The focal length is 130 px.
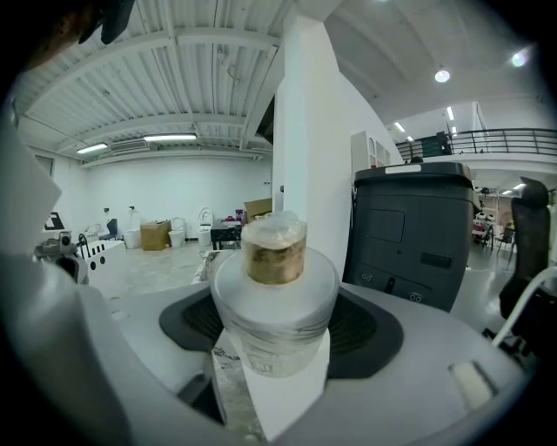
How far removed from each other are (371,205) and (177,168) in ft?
15.41

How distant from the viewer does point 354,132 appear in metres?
1.57

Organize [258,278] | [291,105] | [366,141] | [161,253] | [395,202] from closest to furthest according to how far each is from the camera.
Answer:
[258,278] → [395,202] → [291,105] → [366,141] → [161,253]

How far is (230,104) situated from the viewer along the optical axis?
1.86 m

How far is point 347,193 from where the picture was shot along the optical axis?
53.8cm

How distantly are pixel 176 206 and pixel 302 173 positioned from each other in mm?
4316

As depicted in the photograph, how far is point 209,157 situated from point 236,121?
1.84m

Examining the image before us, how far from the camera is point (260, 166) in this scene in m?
4.13

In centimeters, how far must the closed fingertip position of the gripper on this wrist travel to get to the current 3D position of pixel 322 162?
48.9

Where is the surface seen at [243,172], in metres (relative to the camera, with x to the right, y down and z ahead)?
(-1.130, -1.564, 3.965)

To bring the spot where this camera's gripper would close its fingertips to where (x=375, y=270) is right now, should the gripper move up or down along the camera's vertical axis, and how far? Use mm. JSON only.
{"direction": "down", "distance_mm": 167}

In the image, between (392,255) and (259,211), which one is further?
(259,211)

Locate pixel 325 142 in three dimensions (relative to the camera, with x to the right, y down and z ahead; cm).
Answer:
(18.9, -31.5, 46.4)

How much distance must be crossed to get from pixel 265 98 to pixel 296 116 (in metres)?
1.67

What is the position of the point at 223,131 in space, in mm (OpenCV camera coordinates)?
(-1381, -2241, 2756)

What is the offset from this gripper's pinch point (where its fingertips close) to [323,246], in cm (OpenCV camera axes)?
(19.0, 4.9, 41.1)

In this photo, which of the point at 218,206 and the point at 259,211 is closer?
the point at 259,211

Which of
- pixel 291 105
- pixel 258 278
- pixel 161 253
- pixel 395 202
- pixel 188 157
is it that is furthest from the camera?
pixel 188 157

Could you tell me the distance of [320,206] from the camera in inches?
19.22

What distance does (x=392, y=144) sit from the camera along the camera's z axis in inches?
83.35

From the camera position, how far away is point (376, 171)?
0.42 meters

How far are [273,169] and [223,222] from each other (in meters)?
1.17

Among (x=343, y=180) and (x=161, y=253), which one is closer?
(x=343, y=180)

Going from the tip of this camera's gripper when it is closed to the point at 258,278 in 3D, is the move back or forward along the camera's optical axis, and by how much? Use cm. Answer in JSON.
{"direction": "back", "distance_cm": 5.3}

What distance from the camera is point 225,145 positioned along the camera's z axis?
363.8 cm

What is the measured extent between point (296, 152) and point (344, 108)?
360mm

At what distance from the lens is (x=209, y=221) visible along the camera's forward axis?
3.70 m
